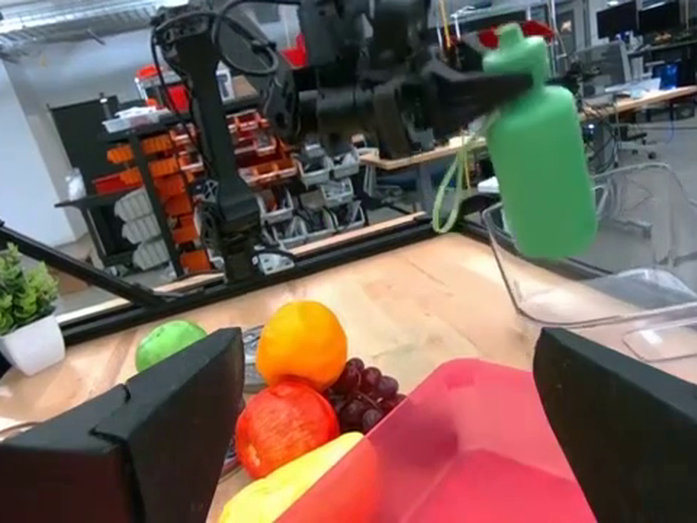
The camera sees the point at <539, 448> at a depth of 0.9 feet.
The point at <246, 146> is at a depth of 7.7 feet.
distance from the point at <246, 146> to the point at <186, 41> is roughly 6.0 feet
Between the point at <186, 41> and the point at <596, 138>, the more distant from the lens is the point at <596, 138>.
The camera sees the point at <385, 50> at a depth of 1.3 feet.
